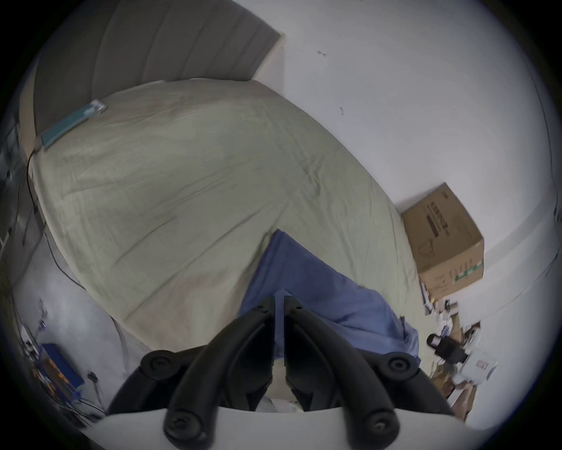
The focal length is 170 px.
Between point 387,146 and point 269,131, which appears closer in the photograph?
point 269,131

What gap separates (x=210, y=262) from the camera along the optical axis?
0.17 metres

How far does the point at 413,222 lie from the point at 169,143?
1432 mm

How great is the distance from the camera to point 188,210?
187mm

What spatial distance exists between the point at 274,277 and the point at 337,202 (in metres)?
0.32

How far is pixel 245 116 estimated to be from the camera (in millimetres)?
403

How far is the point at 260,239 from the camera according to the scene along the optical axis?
232 millimetres

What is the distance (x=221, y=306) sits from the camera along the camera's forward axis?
15.7cm

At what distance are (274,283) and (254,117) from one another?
0.47m

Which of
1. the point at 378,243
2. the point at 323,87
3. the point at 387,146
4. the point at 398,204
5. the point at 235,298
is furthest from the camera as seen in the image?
the point at 398,204

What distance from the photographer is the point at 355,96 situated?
740 mm

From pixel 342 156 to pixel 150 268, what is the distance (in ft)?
2.90

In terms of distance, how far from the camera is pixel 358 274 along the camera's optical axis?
0.34 m

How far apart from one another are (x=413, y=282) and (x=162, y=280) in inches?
36.97

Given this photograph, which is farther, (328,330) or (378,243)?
(378,243)

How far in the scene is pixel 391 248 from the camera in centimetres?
57.6

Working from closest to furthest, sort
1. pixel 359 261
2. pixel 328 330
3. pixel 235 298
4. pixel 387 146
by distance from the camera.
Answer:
pixel 328 330 < pixel 235 298 < pixel 359 261 < pixel 387 146

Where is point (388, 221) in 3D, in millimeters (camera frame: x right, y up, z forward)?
(537, 22, 728)

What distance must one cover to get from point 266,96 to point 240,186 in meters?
0.69

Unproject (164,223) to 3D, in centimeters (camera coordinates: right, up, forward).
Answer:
(-13.4, 0.3, 16.1)

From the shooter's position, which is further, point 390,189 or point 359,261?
point 390,189

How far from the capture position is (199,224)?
18.7cm

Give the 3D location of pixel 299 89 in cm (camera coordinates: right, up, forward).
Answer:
(11.1, 84.9, 80.5)
